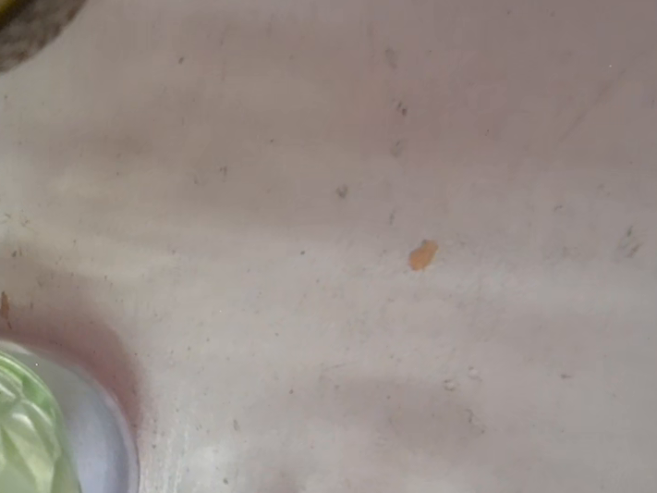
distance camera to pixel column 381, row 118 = 17.1 centimeters
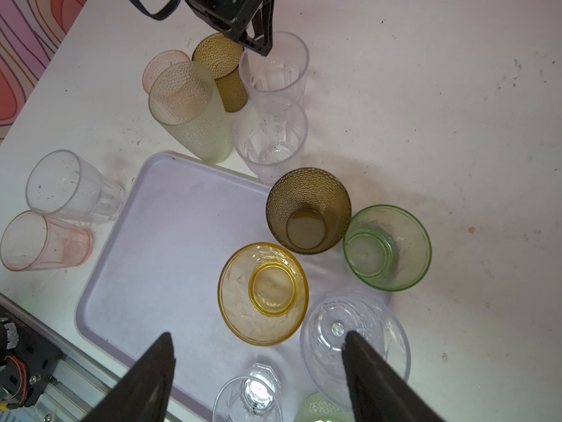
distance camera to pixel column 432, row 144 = 33.2 centimeters
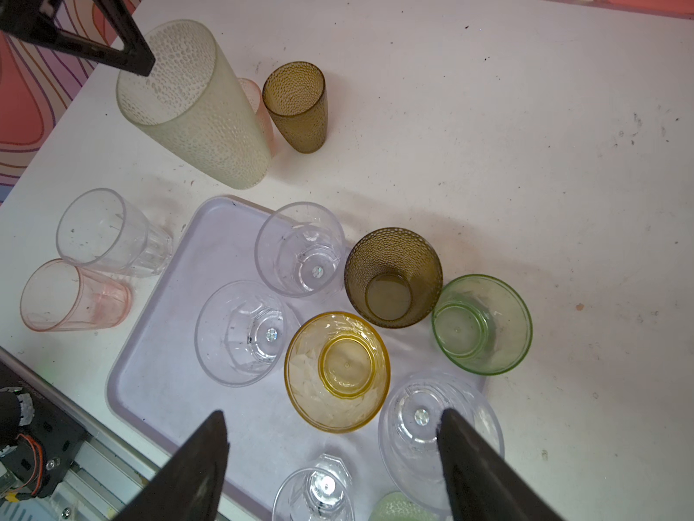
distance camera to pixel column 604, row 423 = 28.2 centimeters
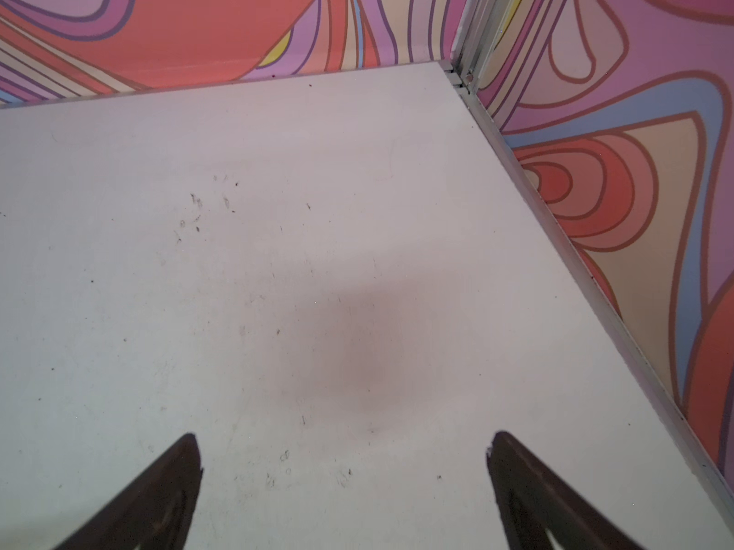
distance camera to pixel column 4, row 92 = 30.3 centimeters
